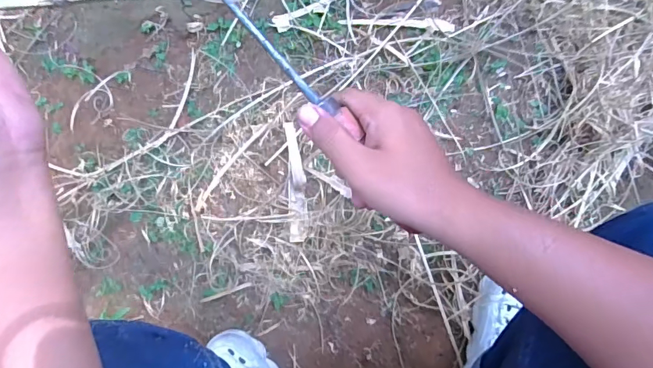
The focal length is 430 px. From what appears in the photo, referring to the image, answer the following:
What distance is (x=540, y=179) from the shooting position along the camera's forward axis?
698 millimetres

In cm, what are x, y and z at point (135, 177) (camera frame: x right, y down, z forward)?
(-31.5, -1.2, 72.5)

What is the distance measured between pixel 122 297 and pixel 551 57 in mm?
811

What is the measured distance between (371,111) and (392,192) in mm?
63

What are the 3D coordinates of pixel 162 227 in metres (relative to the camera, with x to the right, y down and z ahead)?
(-0.268, 0.071, 0.717)

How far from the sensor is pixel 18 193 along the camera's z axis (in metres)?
0.20

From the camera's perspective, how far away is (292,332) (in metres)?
0.71

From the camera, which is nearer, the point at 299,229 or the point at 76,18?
the point at 299,229

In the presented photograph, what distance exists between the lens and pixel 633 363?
236 millimetres

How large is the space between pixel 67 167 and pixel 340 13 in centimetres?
54.7

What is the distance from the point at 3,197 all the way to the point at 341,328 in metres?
0.58

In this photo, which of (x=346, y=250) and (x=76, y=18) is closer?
(x=346, y=250)

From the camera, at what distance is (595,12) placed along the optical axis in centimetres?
71.1

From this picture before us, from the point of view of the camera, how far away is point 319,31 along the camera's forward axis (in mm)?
773

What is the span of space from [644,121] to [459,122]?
0.28 metres

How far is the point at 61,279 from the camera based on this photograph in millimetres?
225

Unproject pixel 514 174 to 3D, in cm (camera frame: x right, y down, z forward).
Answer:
(30.7, -1.6, 70.0)

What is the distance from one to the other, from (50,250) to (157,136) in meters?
0.56

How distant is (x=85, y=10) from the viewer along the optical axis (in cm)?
78.9

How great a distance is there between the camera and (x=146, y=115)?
2.540ft
